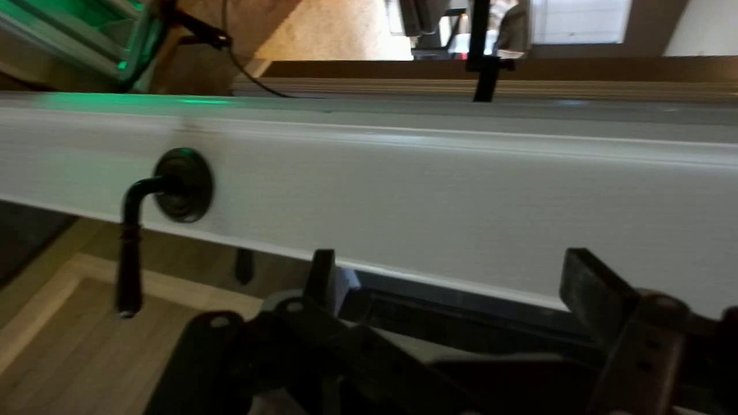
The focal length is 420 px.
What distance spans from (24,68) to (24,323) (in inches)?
33.62

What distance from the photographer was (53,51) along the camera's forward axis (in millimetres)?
427

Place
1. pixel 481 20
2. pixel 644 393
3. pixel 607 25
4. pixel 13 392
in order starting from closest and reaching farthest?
1. pixel 644 393
2. pixel 481 20
3. pixel 13 392
4. pixel 607 25

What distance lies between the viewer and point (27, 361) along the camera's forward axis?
3.119 feet

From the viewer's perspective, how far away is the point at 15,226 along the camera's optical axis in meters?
1.016

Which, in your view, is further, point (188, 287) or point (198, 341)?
point (188, 287)

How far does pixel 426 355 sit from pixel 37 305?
94.2 cm

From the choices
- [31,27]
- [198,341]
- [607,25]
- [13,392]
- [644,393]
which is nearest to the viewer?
[644,393]

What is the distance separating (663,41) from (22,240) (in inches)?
163.09

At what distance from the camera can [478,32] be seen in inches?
24.19

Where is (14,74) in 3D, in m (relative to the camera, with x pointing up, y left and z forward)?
(0.129, 0.339, 0.402)

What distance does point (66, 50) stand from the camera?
43.0cm

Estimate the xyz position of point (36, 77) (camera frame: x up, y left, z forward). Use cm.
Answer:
(13.1, 32.9, 41.6)

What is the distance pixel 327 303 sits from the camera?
13.2cm

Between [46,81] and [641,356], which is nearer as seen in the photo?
[641,356]

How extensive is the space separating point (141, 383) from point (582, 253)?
0.950 metres

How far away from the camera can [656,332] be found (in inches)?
3.78

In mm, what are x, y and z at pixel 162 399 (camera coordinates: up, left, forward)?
(-37, 41, 83)

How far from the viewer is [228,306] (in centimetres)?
91.9

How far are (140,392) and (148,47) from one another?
683mm

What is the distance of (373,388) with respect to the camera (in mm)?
81

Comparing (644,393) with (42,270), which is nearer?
(644,393)

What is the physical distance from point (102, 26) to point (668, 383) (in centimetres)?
55.7
